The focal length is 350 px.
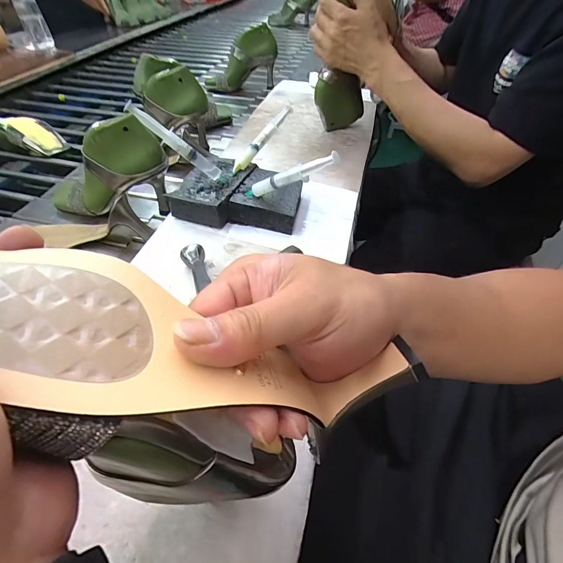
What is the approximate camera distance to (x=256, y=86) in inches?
41.88

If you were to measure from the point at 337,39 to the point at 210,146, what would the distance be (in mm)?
335

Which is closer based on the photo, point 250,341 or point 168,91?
point 250,341

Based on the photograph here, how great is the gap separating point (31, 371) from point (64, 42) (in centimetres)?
199.9

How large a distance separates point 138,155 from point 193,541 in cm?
46.0

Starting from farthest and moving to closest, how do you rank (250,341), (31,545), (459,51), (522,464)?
(459,51) > (522,464) > (250,341) > (31,545)

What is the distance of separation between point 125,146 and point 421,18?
1994 millimetres

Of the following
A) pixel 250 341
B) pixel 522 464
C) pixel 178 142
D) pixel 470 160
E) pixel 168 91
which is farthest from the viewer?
pixel 168 91

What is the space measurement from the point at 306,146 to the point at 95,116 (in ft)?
1.965

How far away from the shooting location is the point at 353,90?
651 millimetres

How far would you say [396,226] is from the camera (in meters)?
0.867

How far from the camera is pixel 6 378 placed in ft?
0.366

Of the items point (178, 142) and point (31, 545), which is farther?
point (178, 142)

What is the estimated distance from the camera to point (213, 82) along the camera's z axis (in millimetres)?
994

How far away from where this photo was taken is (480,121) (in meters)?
0.540

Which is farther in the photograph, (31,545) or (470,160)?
(470,160)

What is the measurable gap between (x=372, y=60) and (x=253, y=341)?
1.845 ft

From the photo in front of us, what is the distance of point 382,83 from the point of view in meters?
0.559

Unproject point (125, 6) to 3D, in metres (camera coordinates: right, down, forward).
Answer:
(-0.642, -1.130, 1.434)

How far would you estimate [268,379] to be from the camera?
16.1 cm

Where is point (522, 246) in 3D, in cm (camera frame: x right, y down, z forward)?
(52.9, -7.7, 76.5)

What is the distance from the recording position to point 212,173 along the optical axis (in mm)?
471

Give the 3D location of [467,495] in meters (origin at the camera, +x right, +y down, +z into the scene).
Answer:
(0.182, 0.209, 0.341)
